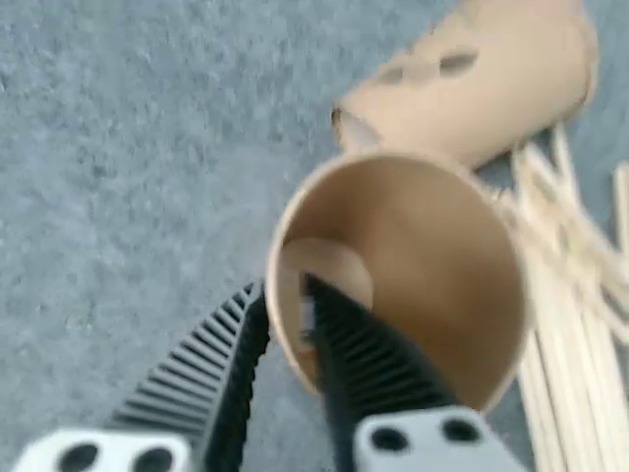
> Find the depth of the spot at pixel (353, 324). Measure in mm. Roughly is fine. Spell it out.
One hundred seven millimetres
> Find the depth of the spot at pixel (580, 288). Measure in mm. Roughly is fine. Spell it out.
Two hundred three millimetres
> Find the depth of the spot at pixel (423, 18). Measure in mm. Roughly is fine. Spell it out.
Two hundred twelve millimetres
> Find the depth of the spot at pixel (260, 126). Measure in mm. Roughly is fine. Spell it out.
One hundred ninety-eight millimetres
